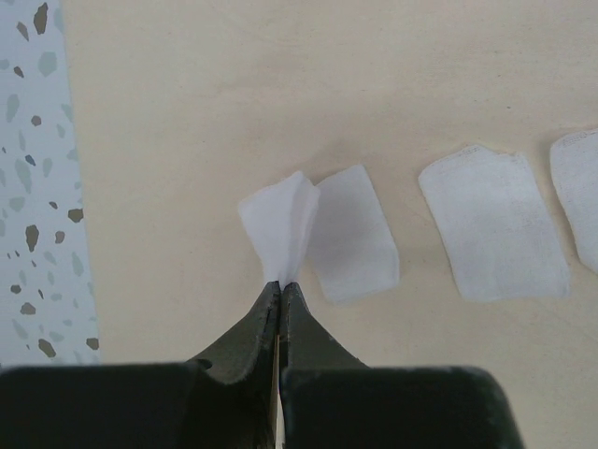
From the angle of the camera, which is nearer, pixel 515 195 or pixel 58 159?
pixel 515 195

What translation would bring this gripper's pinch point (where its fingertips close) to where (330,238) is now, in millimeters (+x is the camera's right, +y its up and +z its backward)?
(22, 19, -53)

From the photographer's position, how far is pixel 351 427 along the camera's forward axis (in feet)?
0.100

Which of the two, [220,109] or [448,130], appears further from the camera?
[220,109]

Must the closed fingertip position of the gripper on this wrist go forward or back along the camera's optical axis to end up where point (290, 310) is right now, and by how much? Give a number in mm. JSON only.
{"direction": "back", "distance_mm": 37}

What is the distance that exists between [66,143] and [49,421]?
28.4cm

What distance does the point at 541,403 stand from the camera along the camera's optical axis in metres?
0.183

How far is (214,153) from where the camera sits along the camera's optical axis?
216 millimetres

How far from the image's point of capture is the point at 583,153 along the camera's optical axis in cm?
15.1

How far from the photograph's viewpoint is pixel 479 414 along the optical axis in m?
0.031

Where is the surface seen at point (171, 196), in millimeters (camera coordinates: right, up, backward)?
(-86, 20, -234)

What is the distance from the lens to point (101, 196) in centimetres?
25.4

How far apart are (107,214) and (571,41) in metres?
0.279

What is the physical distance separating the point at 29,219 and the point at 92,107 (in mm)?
121

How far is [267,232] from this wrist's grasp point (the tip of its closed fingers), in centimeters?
3.5

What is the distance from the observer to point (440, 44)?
16.3 cm

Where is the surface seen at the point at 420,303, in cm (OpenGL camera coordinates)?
(6.1, -4.0, -19.3)

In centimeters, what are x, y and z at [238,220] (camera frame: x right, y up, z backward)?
(-4.0, 0.4, -22.0)

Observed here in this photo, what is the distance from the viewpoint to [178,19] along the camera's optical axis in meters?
0.205

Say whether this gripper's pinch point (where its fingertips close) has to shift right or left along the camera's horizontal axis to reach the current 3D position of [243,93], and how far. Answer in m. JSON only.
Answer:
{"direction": "left", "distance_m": 0.026}

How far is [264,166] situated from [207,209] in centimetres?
4.8

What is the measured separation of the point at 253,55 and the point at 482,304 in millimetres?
176

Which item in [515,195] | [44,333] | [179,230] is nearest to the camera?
[515,195]

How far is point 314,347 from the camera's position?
3.31 inches

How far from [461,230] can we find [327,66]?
104mm

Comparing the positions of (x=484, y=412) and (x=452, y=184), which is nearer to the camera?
(x=484, y=412)

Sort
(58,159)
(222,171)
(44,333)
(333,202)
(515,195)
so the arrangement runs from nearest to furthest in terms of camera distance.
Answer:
(515,195) → (333,202) → (222,171) → (58,159) → (44,333)
